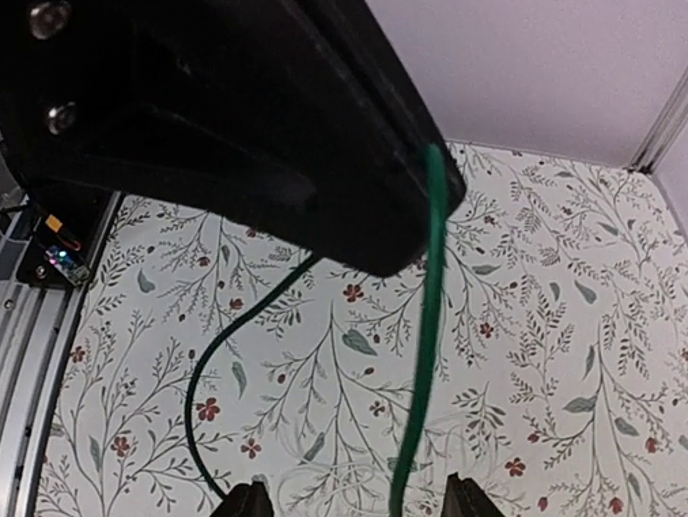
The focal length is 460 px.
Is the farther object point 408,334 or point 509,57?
point 509,57

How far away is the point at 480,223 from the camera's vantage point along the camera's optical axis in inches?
19.07

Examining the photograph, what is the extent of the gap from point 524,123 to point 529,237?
0.725 ft

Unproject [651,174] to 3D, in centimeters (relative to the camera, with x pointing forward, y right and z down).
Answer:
(62.4, 49.4, -13.6)

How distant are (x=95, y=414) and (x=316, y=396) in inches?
7.14

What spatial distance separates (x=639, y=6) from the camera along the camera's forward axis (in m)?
0.443

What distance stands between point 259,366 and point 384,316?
118mm

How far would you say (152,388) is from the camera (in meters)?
0.342

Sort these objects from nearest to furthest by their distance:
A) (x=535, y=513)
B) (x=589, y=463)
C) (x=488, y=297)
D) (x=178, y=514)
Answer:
(x=178, y=514) < (x=535, y=513) < (x=589, y=463) < (x=488, y=297)

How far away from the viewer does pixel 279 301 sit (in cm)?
40.4

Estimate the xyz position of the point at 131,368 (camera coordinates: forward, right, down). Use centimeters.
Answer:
(35.0, -17.7, 9.0)

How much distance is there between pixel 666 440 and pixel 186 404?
1.435ft

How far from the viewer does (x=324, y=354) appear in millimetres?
377

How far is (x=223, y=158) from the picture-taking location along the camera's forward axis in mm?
69

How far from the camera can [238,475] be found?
31.0 centimetres

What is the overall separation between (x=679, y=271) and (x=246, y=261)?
0.514 metres

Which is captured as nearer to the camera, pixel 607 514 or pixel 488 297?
pixel 607 514

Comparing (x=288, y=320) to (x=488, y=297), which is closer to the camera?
(x=288, y=320)

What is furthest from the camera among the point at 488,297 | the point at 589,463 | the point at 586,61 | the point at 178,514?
the point at 586,61

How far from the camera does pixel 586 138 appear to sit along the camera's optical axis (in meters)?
0.620

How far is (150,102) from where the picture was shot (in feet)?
0.252

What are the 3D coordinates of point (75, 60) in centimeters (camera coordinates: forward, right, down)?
(6.1, -4.3, -3.2)

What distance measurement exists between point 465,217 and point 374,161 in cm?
45.4
